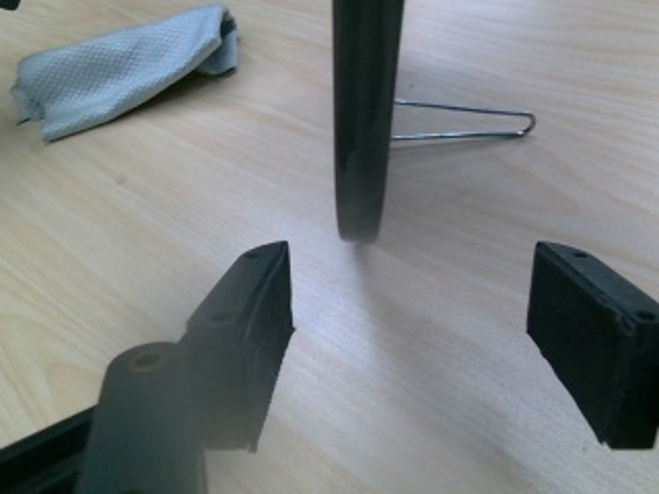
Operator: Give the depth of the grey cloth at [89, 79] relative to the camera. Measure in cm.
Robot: 26.1
